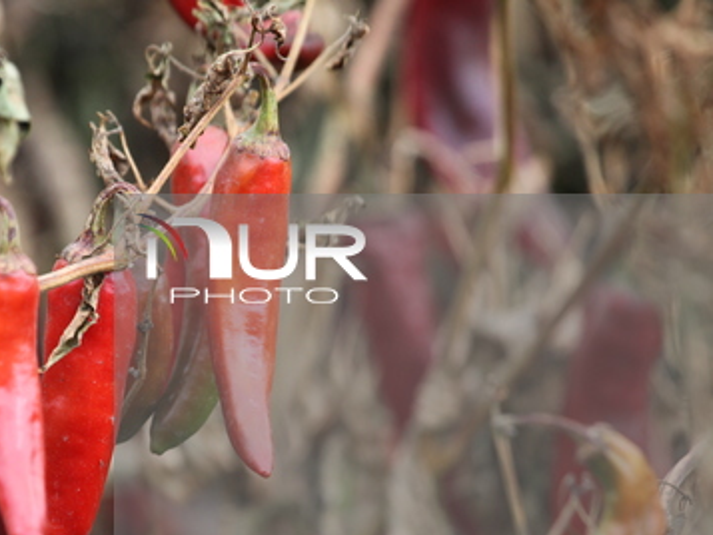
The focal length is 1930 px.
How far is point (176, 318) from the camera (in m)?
0.540
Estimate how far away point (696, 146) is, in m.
0.815
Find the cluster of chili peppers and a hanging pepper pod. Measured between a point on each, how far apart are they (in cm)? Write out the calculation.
Cluster of chili peppers: at (116, 366), depth: about 50.7 cm
Hanging pepper pod: at (226, 302), depth: about 52.6 cm
Difference in the image plane: about 3.5 cm
Depth difference = 52.6 - 50.7 = 1.9 cm
Straight-line distance = sqrt(difference in the image plane^2 + depth difference^2) = sqrt(3.5^2 + 1.9^2) = 4.0 cm
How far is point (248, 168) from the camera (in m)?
0.514
